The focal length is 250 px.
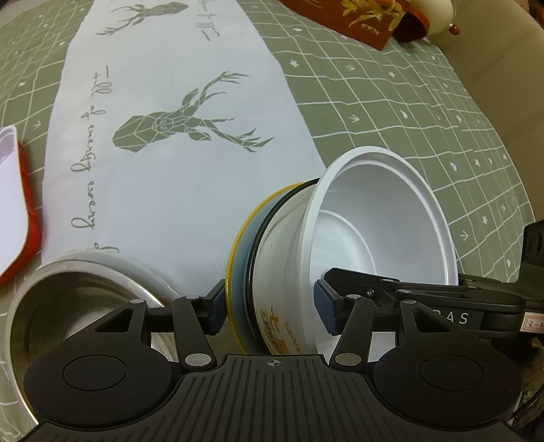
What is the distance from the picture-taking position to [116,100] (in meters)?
0.225

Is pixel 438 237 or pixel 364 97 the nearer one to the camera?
pixel 438 237

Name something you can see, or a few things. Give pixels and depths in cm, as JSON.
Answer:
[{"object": "deer-print cloth", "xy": [163, 163], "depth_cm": 21.8}]

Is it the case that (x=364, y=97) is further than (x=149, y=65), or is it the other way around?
(x=364, y=97)

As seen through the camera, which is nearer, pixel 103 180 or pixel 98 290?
pixel 98 290

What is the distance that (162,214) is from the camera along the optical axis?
20.5cm

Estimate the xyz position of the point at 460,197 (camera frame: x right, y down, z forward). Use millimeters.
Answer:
(274, -40, 296)

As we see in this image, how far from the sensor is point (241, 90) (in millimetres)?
261

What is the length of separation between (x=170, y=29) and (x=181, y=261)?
13.66 inches

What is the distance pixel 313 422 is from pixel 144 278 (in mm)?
152

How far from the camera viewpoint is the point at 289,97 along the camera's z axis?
0.274 metres

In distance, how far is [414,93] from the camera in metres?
0.350

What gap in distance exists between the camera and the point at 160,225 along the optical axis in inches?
7.97

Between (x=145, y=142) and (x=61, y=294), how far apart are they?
0.526 ft

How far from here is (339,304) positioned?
104 millimetres

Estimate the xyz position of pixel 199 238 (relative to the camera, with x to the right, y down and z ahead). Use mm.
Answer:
(-61, 12, 207)

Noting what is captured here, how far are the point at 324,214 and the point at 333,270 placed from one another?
0.043m

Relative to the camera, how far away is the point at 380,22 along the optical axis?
13.07 inches
